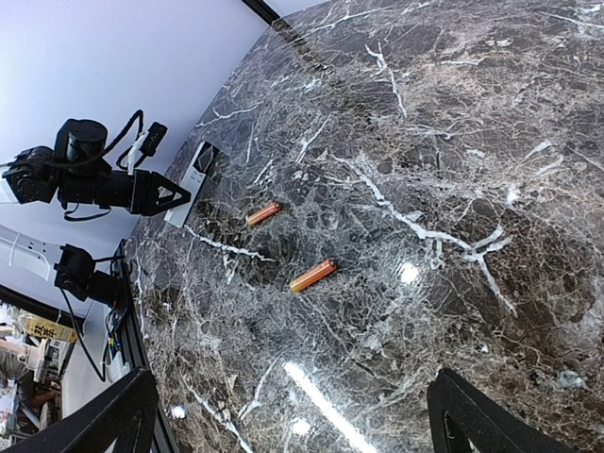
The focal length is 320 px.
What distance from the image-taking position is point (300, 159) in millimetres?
359

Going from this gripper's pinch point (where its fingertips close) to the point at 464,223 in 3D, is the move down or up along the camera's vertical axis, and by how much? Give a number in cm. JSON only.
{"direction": "up", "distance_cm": 5.5}

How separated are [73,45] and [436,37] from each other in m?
0.751

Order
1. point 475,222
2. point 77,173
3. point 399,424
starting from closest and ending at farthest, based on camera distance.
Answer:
point 399,424
point 475,222
point 77,173

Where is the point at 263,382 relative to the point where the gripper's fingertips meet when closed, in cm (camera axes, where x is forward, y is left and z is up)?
(16.3, 2.6, -8.2)

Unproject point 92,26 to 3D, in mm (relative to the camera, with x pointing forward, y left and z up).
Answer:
(560, 472, 472)

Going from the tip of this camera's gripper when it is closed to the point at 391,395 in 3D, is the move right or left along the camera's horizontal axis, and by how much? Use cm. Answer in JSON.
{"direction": "right", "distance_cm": 6.2}

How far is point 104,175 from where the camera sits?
1.367 feet

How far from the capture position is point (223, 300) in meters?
0.346

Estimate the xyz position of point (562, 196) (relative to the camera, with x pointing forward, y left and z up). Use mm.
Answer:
(152, -168, 19)

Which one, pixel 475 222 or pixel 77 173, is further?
pixel 77 173

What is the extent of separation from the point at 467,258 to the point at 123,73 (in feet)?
2.590

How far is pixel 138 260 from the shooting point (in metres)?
0.615

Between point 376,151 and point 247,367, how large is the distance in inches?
9.07

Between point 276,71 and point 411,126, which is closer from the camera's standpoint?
point 411,126

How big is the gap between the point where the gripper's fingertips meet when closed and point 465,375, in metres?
0.122

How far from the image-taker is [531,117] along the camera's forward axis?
0.184m

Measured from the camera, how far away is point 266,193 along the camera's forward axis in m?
0.377

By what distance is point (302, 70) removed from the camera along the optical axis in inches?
18.24

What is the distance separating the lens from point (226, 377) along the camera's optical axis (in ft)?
0.952

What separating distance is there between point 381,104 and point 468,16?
0.497 ft

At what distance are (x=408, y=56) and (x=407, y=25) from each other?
2.65 inches

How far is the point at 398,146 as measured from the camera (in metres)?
0.266

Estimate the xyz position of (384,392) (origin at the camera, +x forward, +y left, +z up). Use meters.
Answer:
(0.185, -0.059, -0.106)

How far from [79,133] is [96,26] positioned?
0.449 metres

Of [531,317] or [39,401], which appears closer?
[531,317]

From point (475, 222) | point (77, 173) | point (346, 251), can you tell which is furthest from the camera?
point (77, 173)
